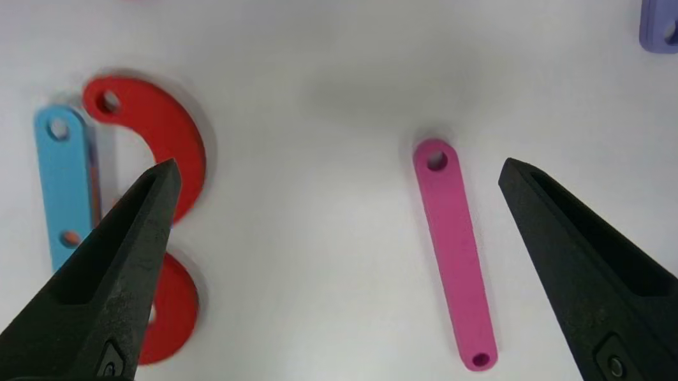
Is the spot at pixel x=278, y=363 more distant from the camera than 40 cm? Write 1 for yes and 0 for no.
0
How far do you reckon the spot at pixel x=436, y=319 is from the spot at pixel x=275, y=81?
14.2 cm
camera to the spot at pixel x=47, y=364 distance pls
6.1 cm
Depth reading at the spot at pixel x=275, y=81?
17.0 cm
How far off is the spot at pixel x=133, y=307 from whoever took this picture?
8.4 cm
